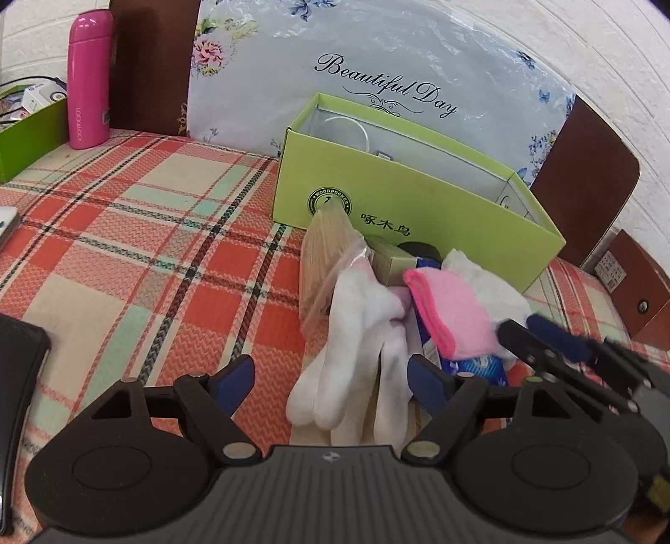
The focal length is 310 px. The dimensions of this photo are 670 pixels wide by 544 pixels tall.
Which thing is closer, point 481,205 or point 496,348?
point 496,348

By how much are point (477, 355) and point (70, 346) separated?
0.257 metres

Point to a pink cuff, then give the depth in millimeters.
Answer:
[452,310], 183 millimeters

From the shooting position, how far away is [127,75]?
30.2cm

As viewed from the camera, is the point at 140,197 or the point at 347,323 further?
the point at 140,197

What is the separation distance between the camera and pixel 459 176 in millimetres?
377

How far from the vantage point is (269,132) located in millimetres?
369

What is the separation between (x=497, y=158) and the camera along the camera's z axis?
1.179ft

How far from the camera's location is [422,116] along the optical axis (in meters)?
0.338

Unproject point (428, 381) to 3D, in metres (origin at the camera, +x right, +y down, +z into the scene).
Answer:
(0.037, 0.042, 0.112)

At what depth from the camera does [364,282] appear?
0.563 ft

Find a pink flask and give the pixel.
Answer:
[88,79]

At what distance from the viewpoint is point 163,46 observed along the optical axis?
0.917 feet

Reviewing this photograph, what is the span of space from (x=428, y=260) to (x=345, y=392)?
154 mm

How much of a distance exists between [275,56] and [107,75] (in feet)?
0.765

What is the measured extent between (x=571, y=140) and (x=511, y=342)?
0.360 metres

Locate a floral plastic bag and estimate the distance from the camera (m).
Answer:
[377,62], 0.299 m

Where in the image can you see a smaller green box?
[28,132]

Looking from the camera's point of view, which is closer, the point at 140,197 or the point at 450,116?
the point at 140,197

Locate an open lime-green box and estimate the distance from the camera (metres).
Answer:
[389, 196], 0.244 metres

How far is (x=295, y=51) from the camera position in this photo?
0.963ft

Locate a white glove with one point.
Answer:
(360, 335)

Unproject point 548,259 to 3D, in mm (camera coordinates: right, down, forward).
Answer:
(217, -15, 264)
